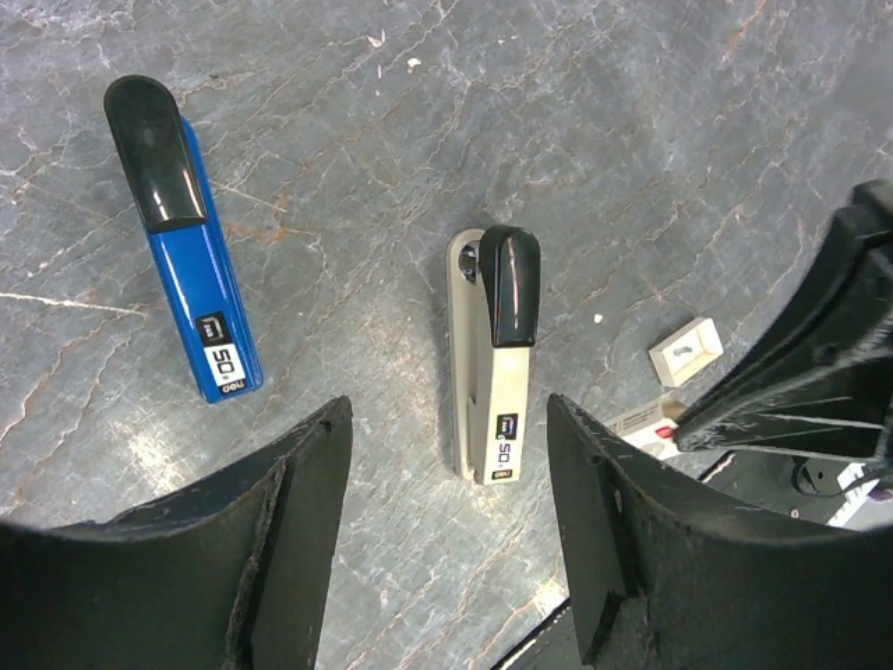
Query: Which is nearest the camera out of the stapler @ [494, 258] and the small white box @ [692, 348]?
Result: stapler
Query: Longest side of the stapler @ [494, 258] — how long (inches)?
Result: 5.8
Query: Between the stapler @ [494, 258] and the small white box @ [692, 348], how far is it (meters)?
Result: 0.195
